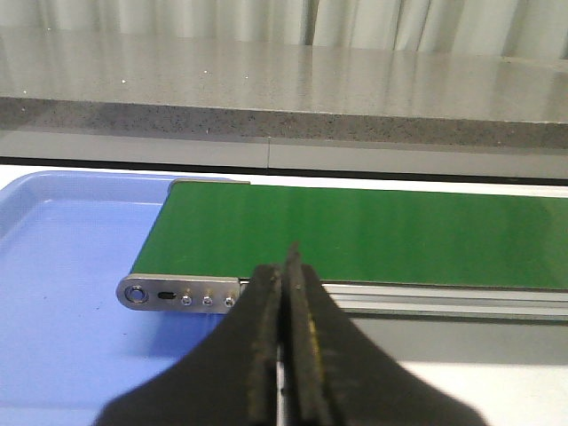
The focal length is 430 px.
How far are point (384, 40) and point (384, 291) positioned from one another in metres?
0.935

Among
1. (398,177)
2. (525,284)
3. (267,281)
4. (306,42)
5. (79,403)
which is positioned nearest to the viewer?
(267,281)

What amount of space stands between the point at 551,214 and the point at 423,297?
19.4cm

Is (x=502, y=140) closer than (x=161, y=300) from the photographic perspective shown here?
No

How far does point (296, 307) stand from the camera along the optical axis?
9.5 centimetres

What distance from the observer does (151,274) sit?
29.6 centimetres

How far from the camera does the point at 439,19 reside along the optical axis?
1.095 meters

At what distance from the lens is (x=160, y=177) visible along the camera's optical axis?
0.524 m

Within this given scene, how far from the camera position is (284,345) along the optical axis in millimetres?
104

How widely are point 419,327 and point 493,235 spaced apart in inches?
3.93

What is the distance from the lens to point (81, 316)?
0.352 m

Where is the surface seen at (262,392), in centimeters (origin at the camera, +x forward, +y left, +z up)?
(6.3, 0.3, -2.9)

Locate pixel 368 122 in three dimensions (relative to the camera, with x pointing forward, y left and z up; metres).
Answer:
(0.590, -0.114, 0.097)

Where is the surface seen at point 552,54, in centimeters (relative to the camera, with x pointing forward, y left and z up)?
(108.7, -66.3, 34.4)

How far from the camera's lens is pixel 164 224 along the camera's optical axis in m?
0.358

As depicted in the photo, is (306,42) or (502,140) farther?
(306,42)

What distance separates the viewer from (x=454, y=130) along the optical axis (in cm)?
60.0

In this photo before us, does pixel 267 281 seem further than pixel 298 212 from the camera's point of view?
No

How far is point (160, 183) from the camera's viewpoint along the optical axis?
51.6cm

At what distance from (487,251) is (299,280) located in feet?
0.958

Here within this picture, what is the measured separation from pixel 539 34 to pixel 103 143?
3.595ft

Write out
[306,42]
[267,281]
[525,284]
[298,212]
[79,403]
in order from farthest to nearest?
1. [306,42]
2. [298,212]
3. [525,284]
4. [79,403]
5. [267,281]

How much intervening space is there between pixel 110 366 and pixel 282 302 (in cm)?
25.6
